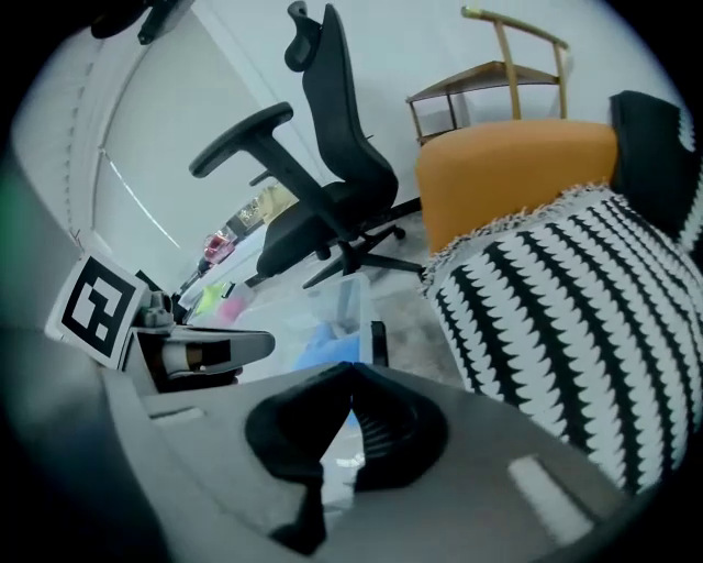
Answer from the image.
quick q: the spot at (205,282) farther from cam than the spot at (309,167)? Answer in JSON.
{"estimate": true}

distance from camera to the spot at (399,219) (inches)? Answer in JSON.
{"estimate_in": 43.4}

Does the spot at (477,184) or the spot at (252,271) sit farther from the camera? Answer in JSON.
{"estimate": "spot at (252,271)"}

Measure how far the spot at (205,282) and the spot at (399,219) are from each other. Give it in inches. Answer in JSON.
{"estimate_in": 74.5}

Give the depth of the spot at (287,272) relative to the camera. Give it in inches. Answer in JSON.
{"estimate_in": 52.1}

